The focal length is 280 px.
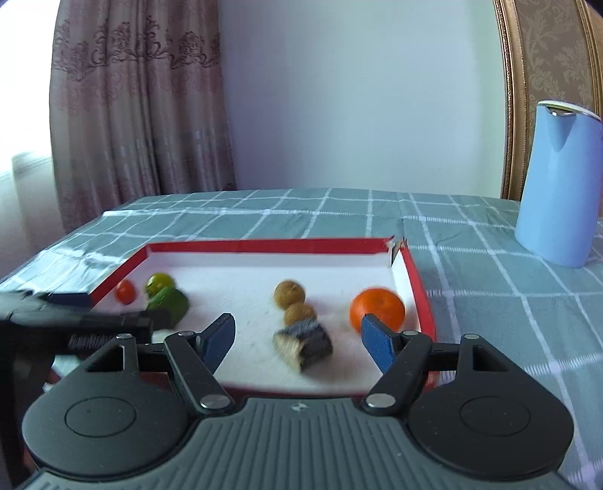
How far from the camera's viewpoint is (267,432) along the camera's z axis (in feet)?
0.15

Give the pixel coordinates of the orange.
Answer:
[377,307]

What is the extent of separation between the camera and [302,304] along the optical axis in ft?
0.76

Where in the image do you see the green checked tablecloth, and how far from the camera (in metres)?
[490, 283], 0.268 metres

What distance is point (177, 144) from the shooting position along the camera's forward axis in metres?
1.04

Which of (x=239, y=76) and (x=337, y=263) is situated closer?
(x=337, y=263)

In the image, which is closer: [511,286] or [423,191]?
[511,286]

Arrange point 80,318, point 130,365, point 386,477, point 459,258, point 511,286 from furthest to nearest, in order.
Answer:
1. point 459,258
2. point 511,286
3. point 80,318
4. point 130,365
5. point 386,477

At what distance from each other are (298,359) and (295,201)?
16.86 inches

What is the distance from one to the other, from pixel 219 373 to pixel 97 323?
4.10 inches

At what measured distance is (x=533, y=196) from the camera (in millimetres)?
314

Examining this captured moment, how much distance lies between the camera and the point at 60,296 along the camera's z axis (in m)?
0.18

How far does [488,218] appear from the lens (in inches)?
17.25

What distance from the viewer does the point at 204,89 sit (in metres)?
1.15

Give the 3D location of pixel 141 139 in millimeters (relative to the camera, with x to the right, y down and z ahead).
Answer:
(-606, -430, 899)

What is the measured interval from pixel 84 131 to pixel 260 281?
0.99 m

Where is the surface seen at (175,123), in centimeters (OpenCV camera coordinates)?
(-51.5, -53.0, 100.3)

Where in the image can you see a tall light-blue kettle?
[558, 181]

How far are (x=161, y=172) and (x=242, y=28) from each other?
795 mm

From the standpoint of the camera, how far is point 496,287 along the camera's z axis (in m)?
0.26
